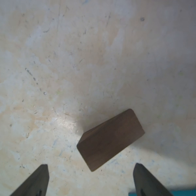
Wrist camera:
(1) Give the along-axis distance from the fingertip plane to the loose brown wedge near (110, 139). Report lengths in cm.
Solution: 1.2
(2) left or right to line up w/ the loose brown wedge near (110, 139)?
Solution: right
